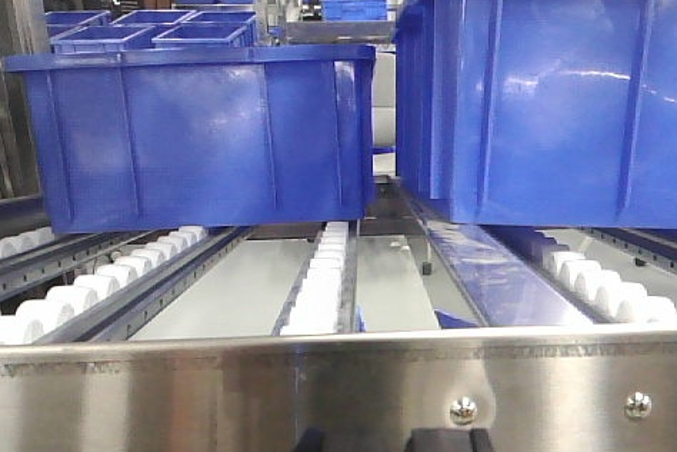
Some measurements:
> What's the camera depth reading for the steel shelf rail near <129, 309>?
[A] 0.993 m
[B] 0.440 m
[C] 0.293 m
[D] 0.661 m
[B] 0.440 m
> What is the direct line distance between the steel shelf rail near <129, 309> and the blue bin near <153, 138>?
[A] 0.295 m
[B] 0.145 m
[A] 0.295 m
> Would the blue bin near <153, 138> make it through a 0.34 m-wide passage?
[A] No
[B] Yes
[B] Yes
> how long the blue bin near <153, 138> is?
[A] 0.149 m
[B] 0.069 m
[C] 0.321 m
[C] 0.321 m
